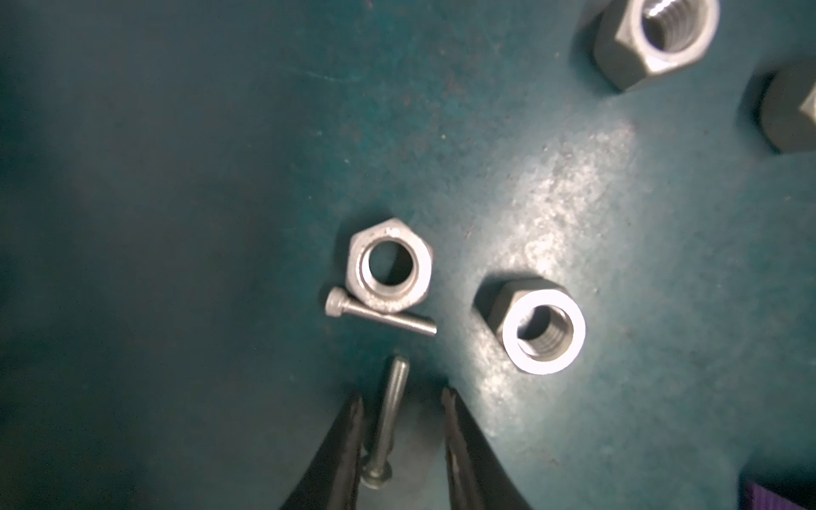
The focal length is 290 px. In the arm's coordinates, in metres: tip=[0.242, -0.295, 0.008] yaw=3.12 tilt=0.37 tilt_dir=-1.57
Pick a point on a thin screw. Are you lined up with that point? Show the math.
Thin screw: at (389, 420)
Going straight down, the gripper lands at: (401, 412)
Error right in the image ≈ -0.004 m
Error up in the image ≈ 0.000 m
Image right, in the arm's axes = (cos(yaw), sin(yaw)) = (cos(3.12), sin(3.12)) = (-1.000, 0.022)
Image up, in the arm's axes = (-sin(yaw), cos(yaw)) = (-0.022, -1.000)
Move = error right · image right + error up · image up = -0.004 · (-1.000, 0.022) + 0.000 · (-0.022, -1.000) = (0.004, 0.000) m
New position = tip + move = (0.242, -0.295) + (0.004, 0.000) = (0.246, -0.295) m
Length of the move = √(0.004² + 0.000²) = 0.004 m
Lined up (within 0.02 m)? 0.004 < 0.02, so yes
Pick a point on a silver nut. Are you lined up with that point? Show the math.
Silver nut: at (389, 269)
Going straight down, the gripper lands at: (401, 412)
Error right in the image ≈ -0.004 m
Error up in the image ≈ 0.045 m
Image right, in the arm's axes = (cos(yaw), sin(yaw)) = (cos(3.12), sin(3.12)) = (-1.000, 0.022)
Image up, in the arm's axes = (-sin(yaw), cos(yaw)) = (-0.022, -1.000)
Move = error right · image right + error up · image up = -0.004 · (-1.000, 0.022) + 0.045 · (-0.022, -1.000) = (0.003, -0.045) m
New position = tip + move = (0.242, -0.295) + (0.003, -0.045) = (0.245, -0.340) m
Length of the move = √(0.003² + (-0.045)²) = 0.045 m
Lined up (within 0.02 m)? 0.045 ≥ 0.02, so no
